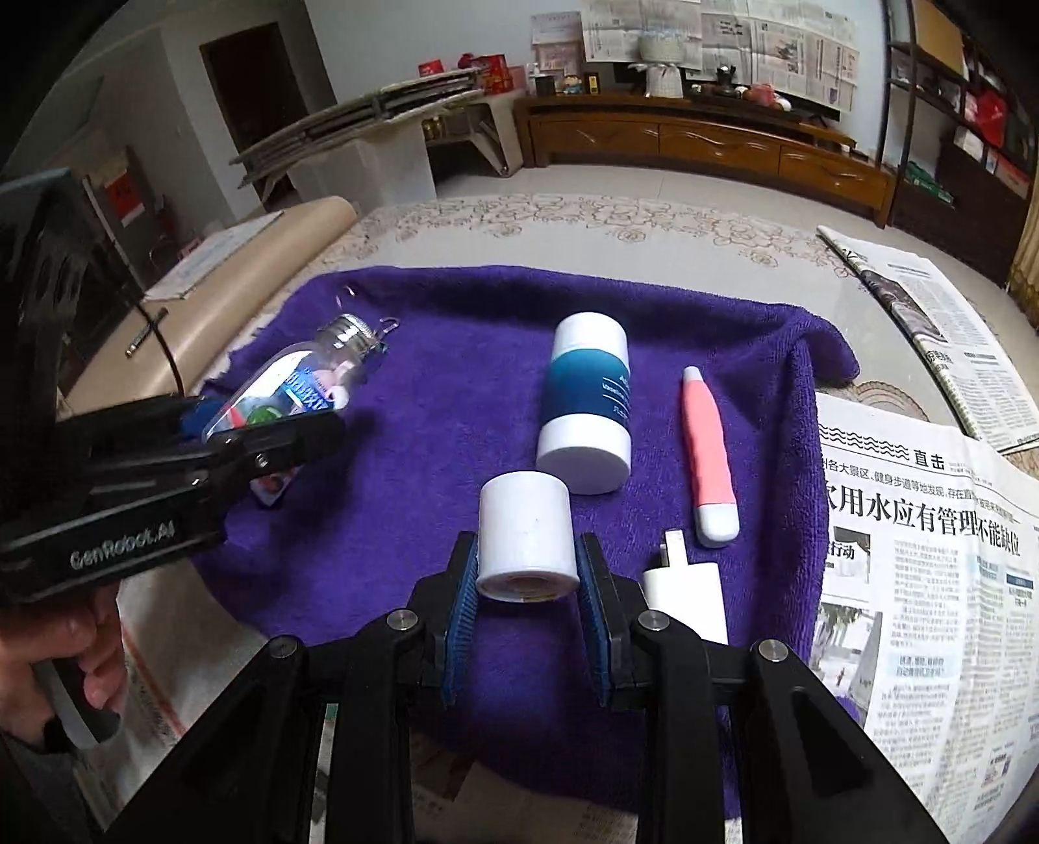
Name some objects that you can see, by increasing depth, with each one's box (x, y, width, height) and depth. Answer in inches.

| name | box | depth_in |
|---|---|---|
| white power adapter | [643, 529, 85, 116] | 4.2 |
| pink and white tool | [682, 366, 58, 181] | 5.2 |
| purple towel | [195, 266, 663, 543] | 7.9 |
| beige leather sofa | [66, 197, 291, 217] | 11.1 |
| wooden TV cabinet | [514, 94, 381, 133] | 46.2 |

